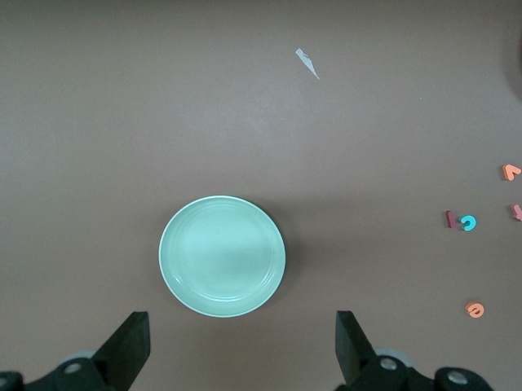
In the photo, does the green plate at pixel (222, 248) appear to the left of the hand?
Yes.

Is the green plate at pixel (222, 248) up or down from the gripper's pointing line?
down

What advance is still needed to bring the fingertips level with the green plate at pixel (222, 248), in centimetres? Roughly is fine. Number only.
34

